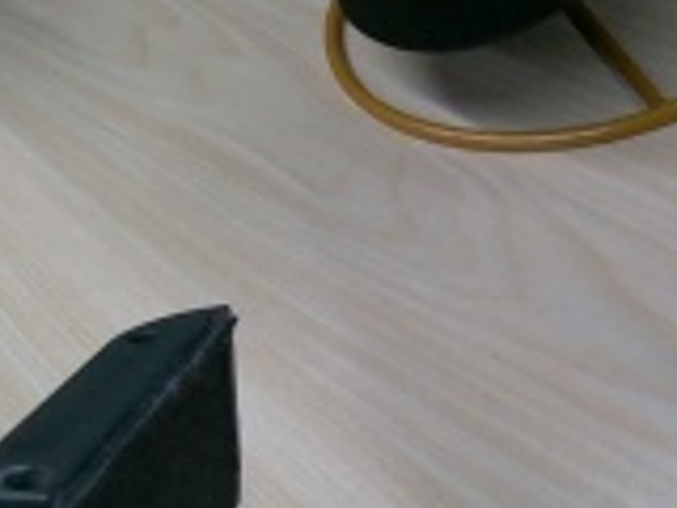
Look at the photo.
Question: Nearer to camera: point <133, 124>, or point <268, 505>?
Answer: point <268, 505>

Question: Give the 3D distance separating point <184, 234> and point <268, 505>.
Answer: 9.6 cm

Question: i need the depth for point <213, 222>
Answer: 27.0 cm

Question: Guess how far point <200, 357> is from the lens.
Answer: 8.8 cm

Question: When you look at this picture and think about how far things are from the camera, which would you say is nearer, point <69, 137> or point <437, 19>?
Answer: point <437, 19>

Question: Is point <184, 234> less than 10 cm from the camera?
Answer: no

